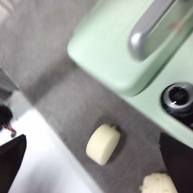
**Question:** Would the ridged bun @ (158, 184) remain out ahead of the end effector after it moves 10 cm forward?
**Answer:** No

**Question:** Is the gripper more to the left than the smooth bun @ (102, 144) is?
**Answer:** Yes

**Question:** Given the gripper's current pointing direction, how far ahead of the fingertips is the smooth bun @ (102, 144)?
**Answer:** 13.9 cm

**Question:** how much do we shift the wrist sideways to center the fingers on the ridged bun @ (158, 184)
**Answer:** Right 8.8 cm

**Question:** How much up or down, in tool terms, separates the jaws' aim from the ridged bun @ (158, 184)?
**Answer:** Down 13.1 cm

